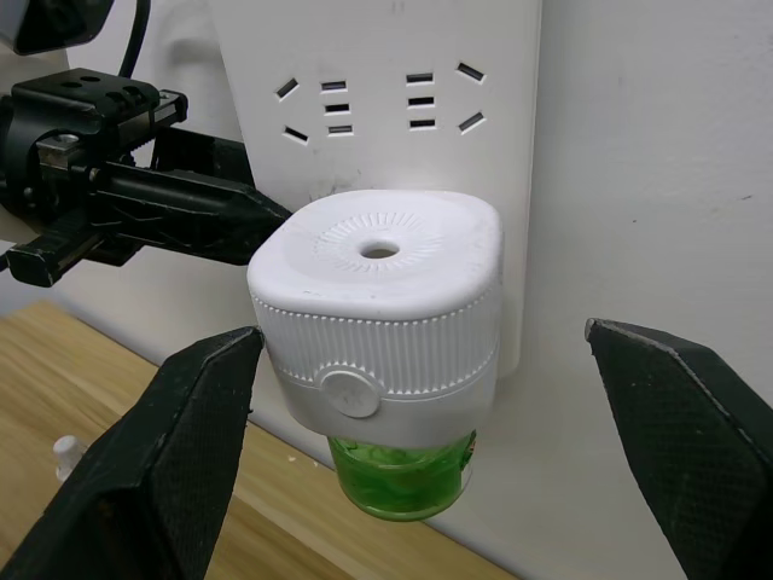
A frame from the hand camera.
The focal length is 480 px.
Q1. If the robot picked up the green liquid bottle and carried it over to the white cap at <377, 284>, would it move up or down in the image? Return JSON.
A1. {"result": "up"}

Q2. Does the white cap at <377, 284> measure narrower than 2.5 cm? Return JSON.
A2. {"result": false}

